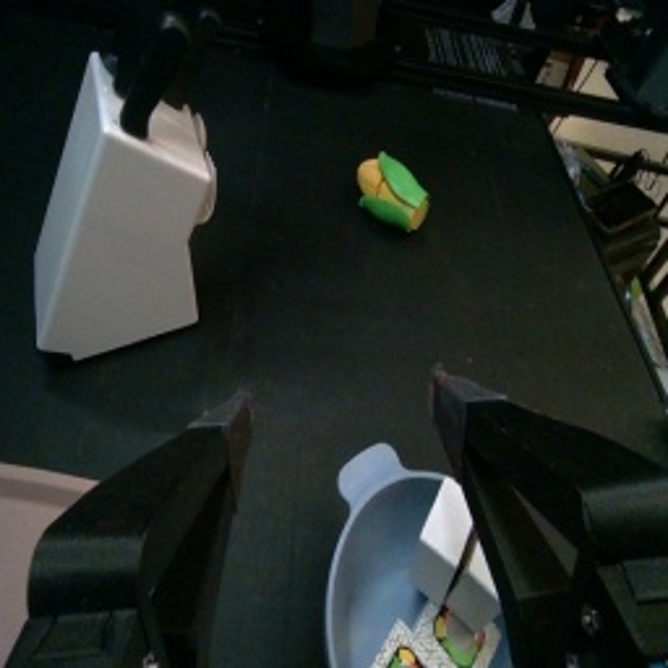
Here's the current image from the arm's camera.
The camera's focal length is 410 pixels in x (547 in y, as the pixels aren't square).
Depth-wise, the surface at (x=572, y=243) or the grey bowl near (x=387, y=523): which comes first? the grey bowl near (x=387, y=523)
Depth-wise, the surface at (x=371, y=624) or the surface at (x=217, y=105): which comes first? the surface at (x=371, y=624)
Depth-wise, the surface at (x=444, y=131) or the surface at (x=79, y=217): which comes first? the surface at (x=79, y=217)
Depth-wise, the surface at (x=48, y=155) or the surface at (x=134, y=212): which comes first? the surface at (x=134, y=212)
Calculate the distance from the surface at (x=79, y=217) to the grey bowl near (x=387, y=523). (in centimeters) 25.0 centimetres
